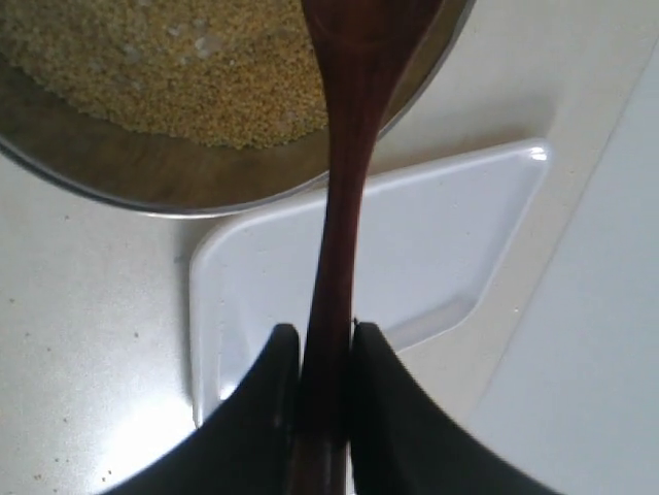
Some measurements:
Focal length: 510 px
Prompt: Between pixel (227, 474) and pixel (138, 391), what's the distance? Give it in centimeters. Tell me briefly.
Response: In the real scene, pixel (227, 474) and pixel (138, 391) are separated by 25.5 cm, point to point.

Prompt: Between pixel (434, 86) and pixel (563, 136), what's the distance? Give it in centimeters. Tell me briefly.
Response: In the real scene, pixel (434, 86) and pixel (563, 136) are separated by 15.9 cm, point to point.

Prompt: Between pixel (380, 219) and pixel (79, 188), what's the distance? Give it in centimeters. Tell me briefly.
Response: In the real scene, pixel (380, 219) and pixel (79, 188) are separated by 21.1 cm, point to point.

